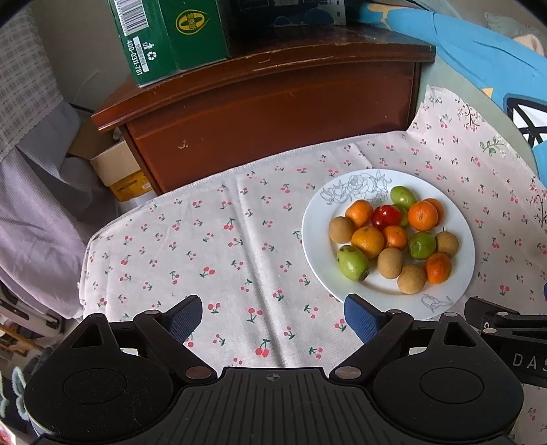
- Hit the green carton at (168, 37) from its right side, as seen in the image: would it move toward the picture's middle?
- No.
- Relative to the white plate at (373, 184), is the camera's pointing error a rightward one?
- No.
